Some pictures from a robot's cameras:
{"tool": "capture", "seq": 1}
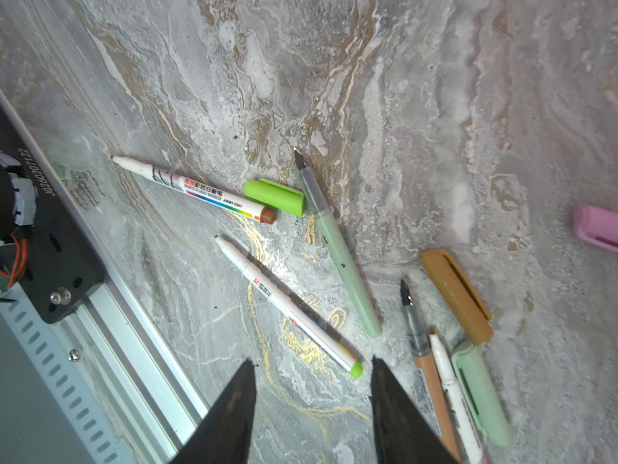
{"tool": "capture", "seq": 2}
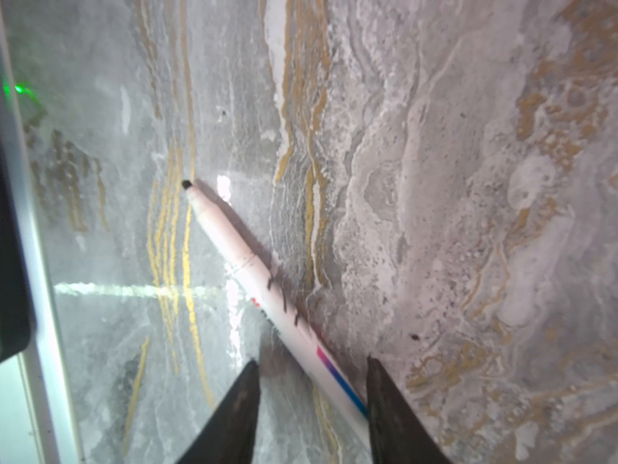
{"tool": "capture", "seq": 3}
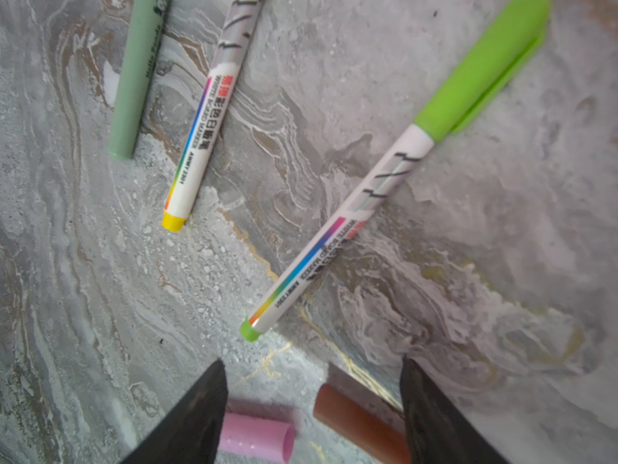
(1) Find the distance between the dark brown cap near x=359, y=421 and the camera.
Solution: 4.0 inches
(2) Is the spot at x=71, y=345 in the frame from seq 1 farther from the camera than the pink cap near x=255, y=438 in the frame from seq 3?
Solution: yes
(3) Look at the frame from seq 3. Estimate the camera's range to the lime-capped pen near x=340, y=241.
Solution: 3.7 inches
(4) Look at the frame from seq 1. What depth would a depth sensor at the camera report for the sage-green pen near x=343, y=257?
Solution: 6.4 inches
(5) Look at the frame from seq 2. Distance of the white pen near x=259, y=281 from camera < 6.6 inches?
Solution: yes
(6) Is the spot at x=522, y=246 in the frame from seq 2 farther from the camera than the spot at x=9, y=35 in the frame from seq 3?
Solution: no
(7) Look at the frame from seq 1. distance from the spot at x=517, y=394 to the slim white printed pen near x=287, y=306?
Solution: 6.0 inches
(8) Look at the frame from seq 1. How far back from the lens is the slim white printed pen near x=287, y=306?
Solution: 6.9 inches
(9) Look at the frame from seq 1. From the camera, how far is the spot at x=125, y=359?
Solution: 8.6 inches
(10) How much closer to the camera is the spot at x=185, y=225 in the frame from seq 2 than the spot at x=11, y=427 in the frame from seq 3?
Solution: 4.1 inches
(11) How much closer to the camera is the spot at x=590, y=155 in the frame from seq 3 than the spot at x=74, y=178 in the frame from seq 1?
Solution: 5.3 inches
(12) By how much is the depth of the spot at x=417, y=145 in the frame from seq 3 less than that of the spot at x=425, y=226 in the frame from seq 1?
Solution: 3.1 inches
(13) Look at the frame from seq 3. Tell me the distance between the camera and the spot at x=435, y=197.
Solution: 3.5 inches
